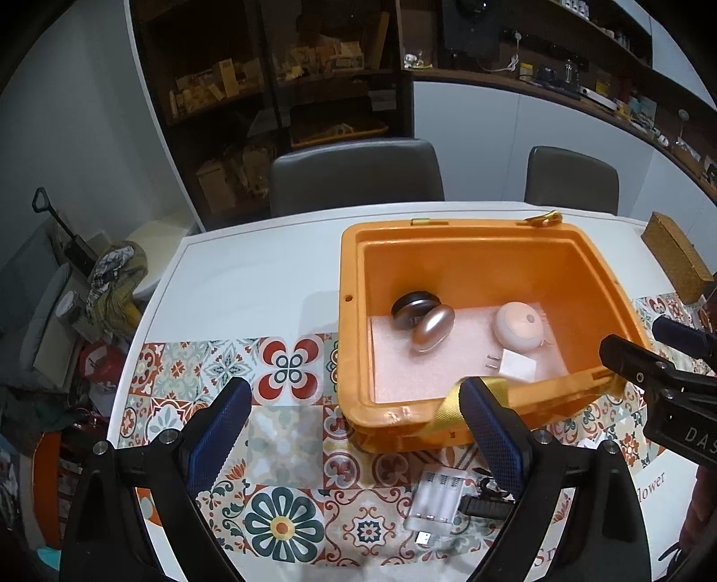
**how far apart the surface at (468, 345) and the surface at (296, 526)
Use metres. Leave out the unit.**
0.295

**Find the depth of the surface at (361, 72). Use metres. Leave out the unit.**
0.671

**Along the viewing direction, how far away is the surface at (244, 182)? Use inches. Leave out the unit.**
39.3

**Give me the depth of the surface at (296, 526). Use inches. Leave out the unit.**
8.6

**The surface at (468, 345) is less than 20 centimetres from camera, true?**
nope

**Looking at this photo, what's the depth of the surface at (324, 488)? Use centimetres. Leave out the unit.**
24.6

